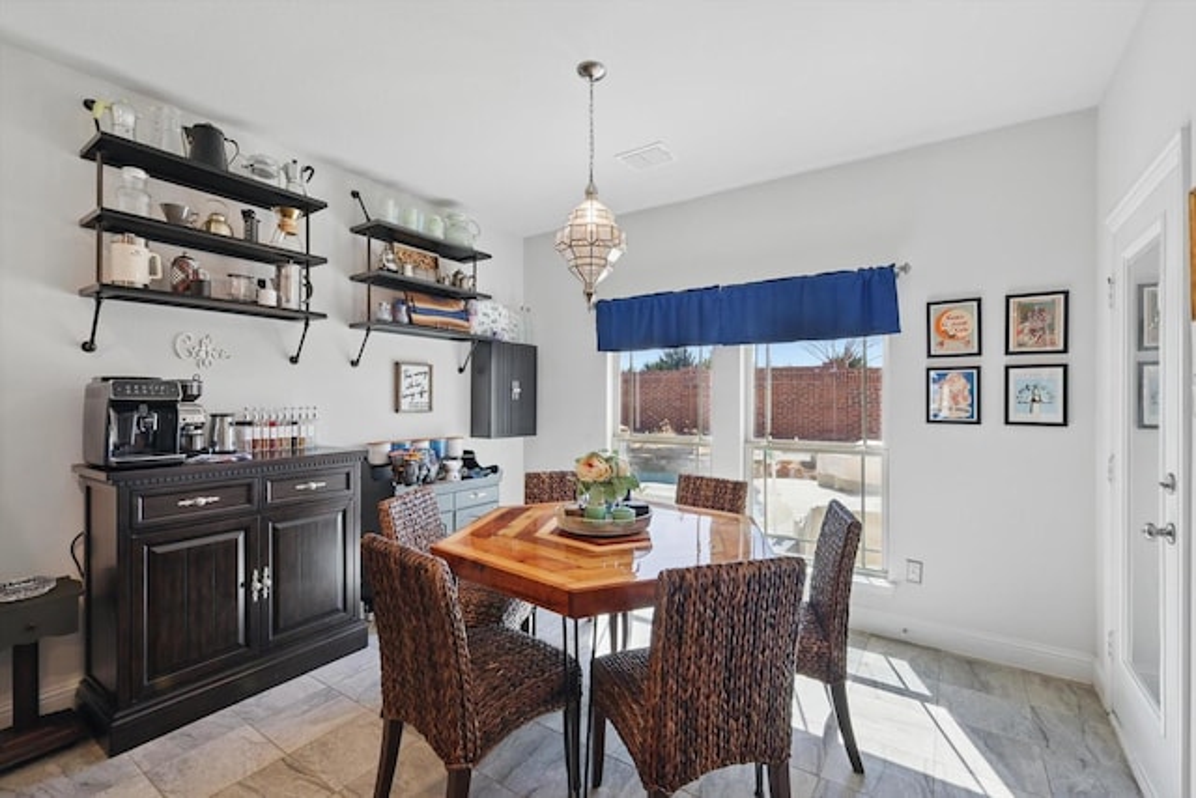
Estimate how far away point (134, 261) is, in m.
2.428
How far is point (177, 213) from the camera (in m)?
2.598
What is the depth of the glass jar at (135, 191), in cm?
249.2
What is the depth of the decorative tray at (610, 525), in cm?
218.2
